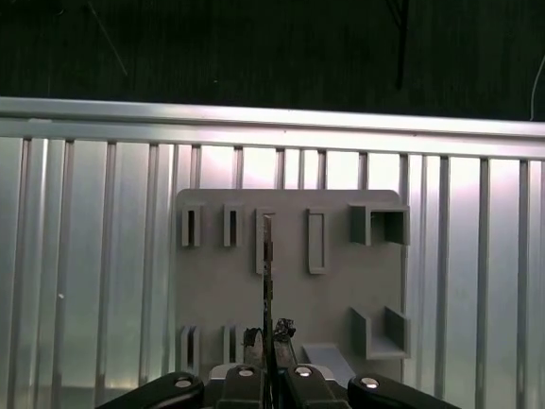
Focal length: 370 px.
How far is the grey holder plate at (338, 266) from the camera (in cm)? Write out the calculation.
Actual size ≈ 20.8 cm
Edges: (176, 283), (402, 284)
Size in pixels = √((402 − 176)² + (284 − 283)²) = 226 px
Distance from the camera = focal length × actual size ÷ size in pixels = 370 × 20.8 ÷ 226 = 34.1 cm
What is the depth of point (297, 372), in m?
0.116
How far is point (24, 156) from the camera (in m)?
0.347
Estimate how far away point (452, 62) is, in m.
1.201
